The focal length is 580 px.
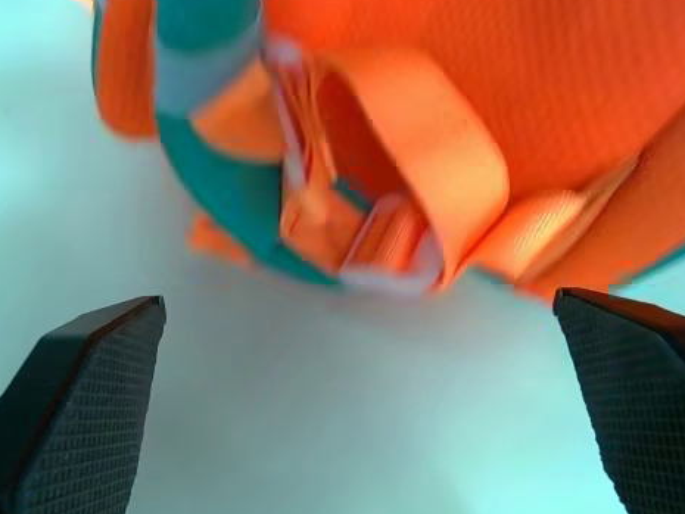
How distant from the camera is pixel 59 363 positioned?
0.229ft

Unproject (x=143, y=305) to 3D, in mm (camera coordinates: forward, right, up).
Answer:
(96, -33, -8)

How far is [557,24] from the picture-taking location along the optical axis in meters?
0.11

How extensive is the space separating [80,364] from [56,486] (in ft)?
0.05

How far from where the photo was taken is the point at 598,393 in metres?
0.09

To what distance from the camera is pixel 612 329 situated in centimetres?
8.6

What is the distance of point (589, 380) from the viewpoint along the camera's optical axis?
0.309 feet

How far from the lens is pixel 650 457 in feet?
0.26

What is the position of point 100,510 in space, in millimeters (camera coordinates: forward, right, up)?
(72, -31, -32)

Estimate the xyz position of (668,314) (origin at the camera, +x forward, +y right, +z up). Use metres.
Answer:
(0.082, 0.045, -0.008)

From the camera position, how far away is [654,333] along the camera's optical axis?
2.99 inches

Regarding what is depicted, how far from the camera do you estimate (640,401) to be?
80mm

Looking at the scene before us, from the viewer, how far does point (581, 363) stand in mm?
98
